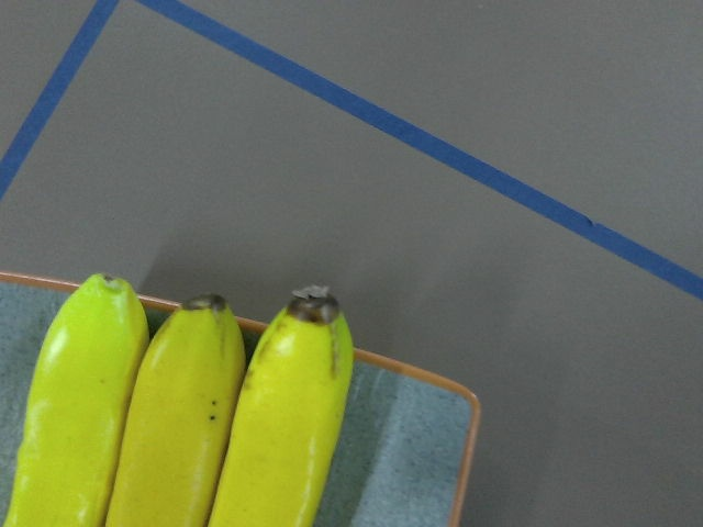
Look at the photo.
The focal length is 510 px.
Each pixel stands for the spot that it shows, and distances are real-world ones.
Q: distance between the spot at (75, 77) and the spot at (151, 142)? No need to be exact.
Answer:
5 cm
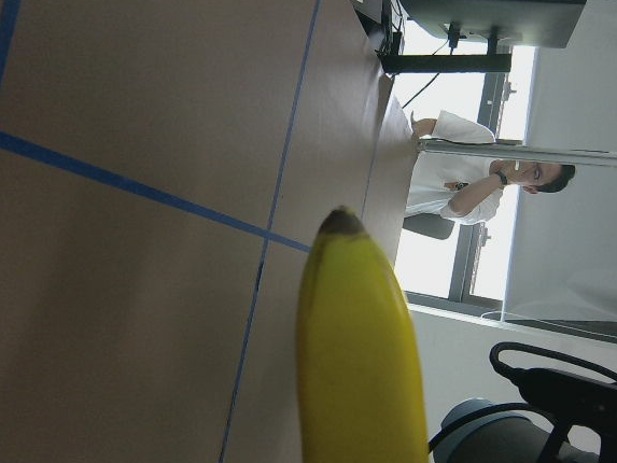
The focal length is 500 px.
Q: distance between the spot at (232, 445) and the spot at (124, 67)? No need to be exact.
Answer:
49 cm
